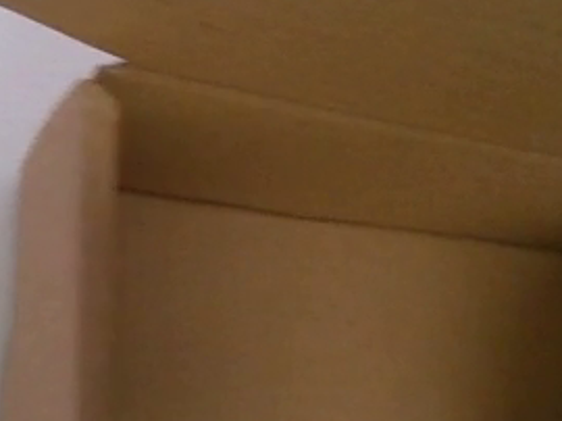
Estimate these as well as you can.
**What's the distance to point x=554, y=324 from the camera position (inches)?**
Around 7.3 inches

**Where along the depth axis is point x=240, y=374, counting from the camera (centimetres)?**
Around 14.1 centimetres

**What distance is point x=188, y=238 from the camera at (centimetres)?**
Around 14.2 centimetres

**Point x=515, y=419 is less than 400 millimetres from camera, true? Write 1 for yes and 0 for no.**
1

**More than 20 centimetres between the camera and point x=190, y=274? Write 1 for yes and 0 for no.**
0

